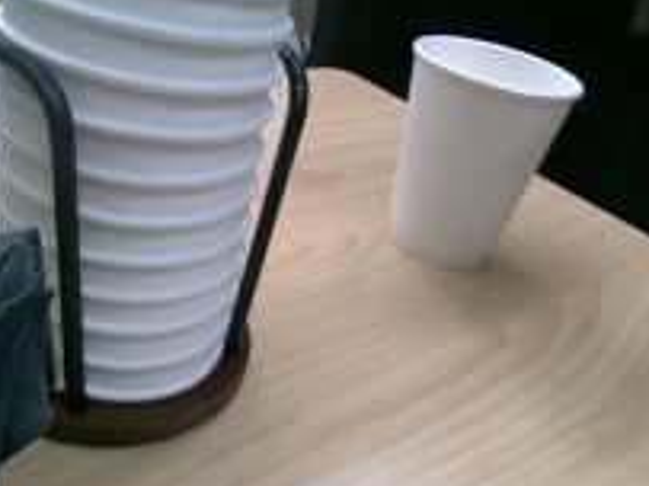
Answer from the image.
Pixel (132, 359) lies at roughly 23.1 cm from the camera.
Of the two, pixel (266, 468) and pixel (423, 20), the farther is pixel (423, 20).
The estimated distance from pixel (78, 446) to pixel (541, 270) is 28.6 cm.
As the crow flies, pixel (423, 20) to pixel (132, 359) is 135.5 cm.
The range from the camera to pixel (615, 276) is 43.1 cm.
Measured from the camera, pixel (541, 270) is 41.7 cm away.
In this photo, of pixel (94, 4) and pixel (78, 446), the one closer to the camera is pixel (94, 4).
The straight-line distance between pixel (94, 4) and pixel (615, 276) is 36.0 cm.
